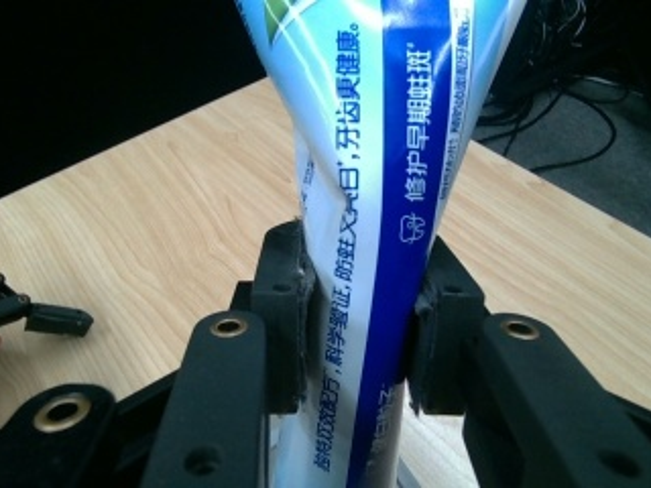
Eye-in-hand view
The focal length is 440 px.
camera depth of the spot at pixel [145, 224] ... 38.6 centimeters
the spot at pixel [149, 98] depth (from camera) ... 65.0 centimeters
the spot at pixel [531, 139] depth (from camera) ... 143.3 centimeters
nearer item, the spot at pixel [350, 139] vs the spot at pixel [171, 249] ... the spot at pixel [350, 139]
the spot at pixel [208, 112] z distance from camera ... 49.2 centimeters
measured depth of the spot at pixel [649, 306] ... 32.0 centimeters
